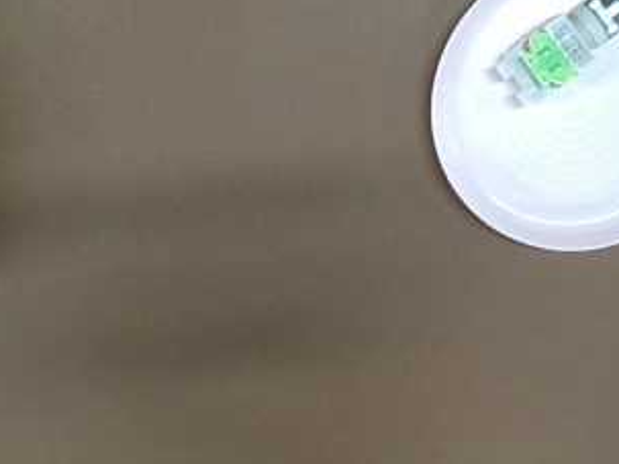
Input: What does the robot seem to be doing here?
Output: It seems to be picking up a small part from a plate or placing it there, though a single photo can't show which.
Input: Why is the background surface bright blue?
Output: The background surface isn't bright blue; it's a plain brownish color.
Input: Is the small component at (560, 41) in excess of 1000mm from the lens? (Y/N)
Output: N.
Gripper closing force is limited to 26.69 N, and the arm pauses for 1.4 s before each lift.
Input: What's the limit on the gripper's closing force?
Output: The gripper's closing force is limited to 26.69 N.
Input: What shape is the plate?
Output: The plate looks round, though part of it is cut off by the edge of the photo.
Input: What is the distance between the camera and the spot at (593, 178)?
Output: 517mm.
Input: Guess how far the spot at (485, 23) is from the lens.
Output: 502mm.
